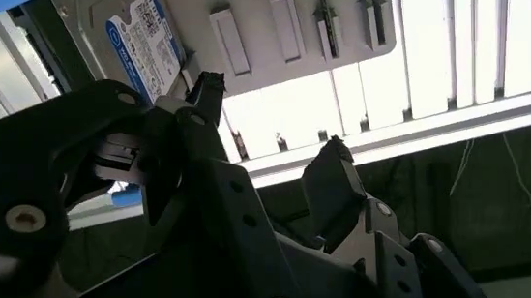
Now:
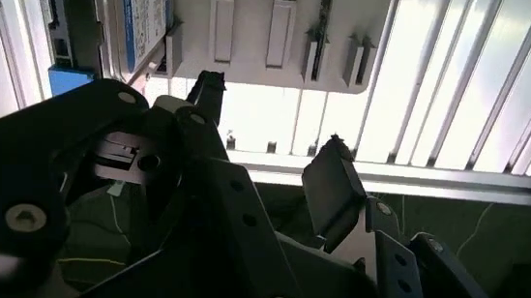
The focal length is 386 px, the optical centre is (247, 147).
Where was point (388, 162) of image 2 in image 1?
[450, 109]
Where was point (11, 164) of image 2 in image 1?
on the gripper
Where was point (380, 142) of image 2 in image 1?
[434, 92]
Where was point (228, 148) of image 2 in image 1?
[282, 150]
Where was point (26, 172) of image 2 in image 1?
on the gripper
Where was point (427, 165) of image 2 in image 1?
[496, 98]
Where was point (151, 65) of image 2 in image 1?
hidden
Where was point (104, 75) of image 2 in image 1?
hidden
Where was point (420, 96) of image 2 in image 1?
[458, 29]
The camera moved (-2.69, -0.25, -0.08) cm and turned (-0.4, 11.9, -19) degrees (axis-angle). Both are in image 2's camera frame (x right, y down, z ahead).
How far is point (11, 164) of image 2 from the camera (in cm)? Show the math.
Match in image 1: it moves with the camera, so can't triangulate
Estimated depth: about 6.8 cm
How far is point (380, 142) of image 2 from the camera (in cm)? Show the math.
Match in image 1: (434, 92)
Lens distortion: small
Corrected for the turn = (434, 92) rotated by (0.4, -11.9, 19) degrees = (352, 140)
Disparity in x = 352 - 380 = -28 px
Pixels from centre = 352 - 247 = 105 px
Depth = (focal length * move right - pixels from centre * move ahead) / disparity = (386 * (-2.69) - 105 * (-0.08)) / (-28) = (-1038.34 - (-8.4)) / (-28) = -1029.94 / (-28) = 36.8 cm
